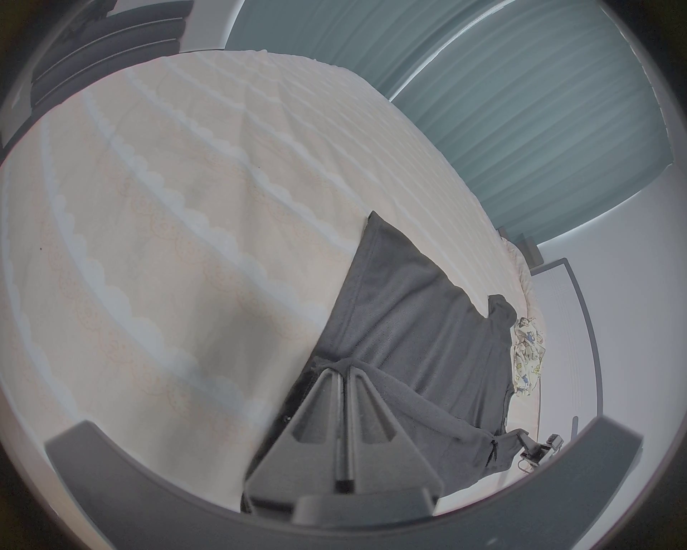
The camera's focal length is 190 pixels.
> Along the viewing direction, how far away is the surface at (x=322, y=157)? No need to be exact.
The camera is separated from the surface at (x=322, y=157) by 22 cm.
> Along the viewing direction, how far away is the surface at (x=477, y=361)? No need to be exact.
The camera is separated from the surface at (x=477, y=361) by 26 cm.
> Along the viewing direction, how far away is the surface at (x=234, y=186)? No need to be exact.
The camera is separated from the surface at (x=234, y=186) by 14 cm.
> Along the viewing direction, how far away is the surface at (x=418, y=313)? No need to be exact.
The camera is separated from the surface at (x=418, y=313) by 20 cm.
